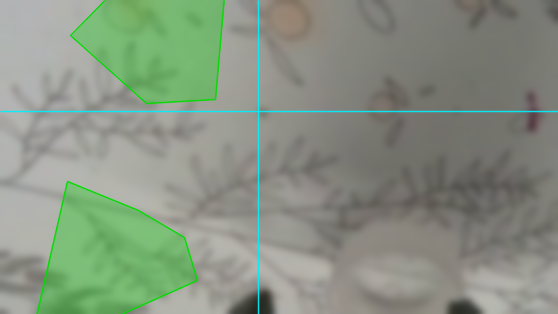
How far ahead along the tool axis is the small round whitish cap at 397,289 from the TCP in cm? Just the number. 1.5
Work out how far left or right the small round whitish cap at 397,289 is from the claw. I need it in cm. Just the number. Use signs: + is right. +1.0
